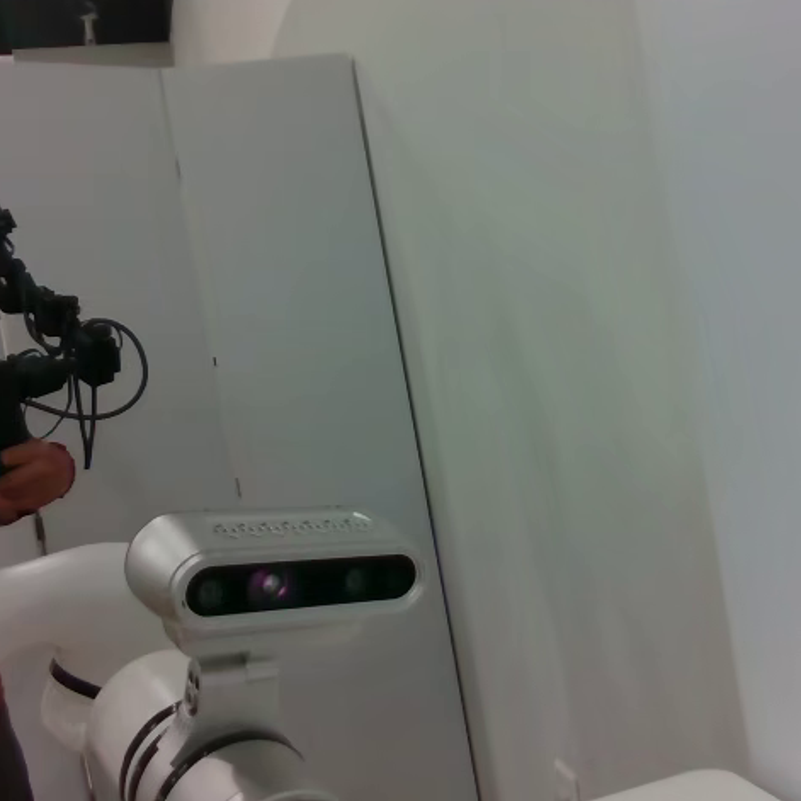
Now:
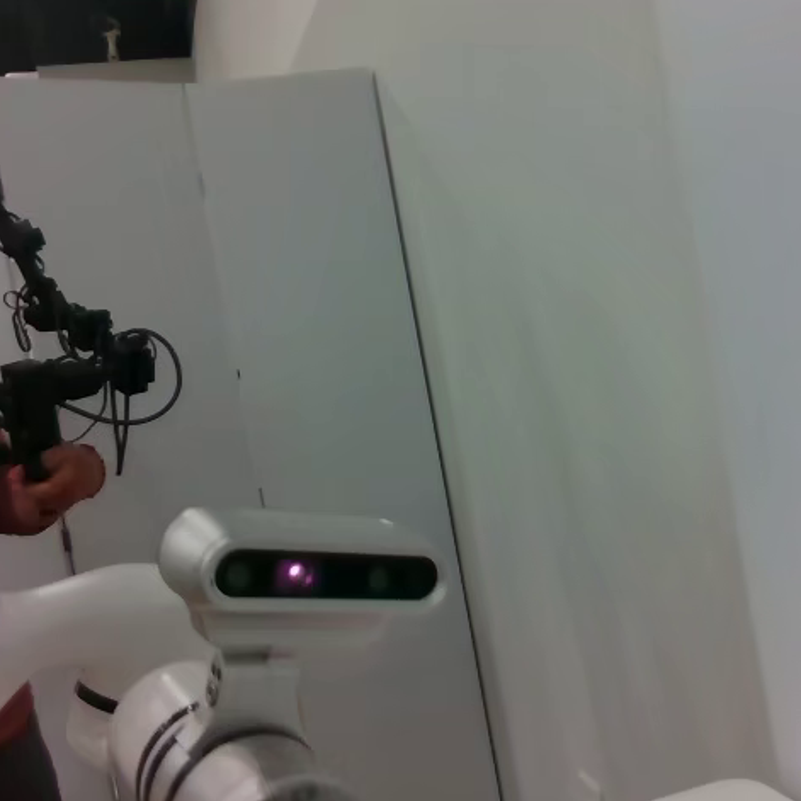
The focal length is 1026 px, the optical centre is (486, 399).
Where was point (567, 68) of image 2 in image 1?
[547, 58]
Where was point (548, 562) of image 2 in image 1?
[524, 552]
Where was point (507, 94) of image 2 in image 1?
[487, 83]
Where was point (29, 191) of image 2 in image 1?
[2, 175]
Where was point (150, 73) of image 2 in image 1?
[127, 58]
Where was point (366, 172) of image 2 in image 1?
[345, 160]
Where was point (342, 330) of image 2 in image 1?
[320, 319]
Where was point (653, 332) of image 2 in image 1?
[631, 323]
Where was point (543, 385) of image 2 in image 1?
[521, 375]
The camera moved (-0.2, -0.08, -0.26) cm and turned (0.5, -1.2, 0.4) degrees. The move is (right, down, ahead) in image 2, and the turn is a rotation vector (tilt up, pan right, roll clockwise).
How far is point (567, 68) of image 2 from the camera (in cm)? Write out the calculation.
Match in image 1: (547, 58)
Lens distortion: small
Corrected for the turn = (547, 58) rotated by (-0.5, 1.2, -0.4) degrees = (566, 67)
Parallax in x = 566 - 567 = -1 px, too small to triangulate
Depth by eye ~ 129.9 cm
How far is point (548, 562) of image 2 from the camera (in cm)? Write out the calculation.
Match in image 1: (524, 552)
Lens distortion: small
Corrected for the turn = (524, 552) rotated by (-0.5, 1.2, -0.4) degrees = (547, 561)
Parallax in x = 547 - 548 = -1 px, too small to triangulate
Depth by eye ~ 165.4 cm
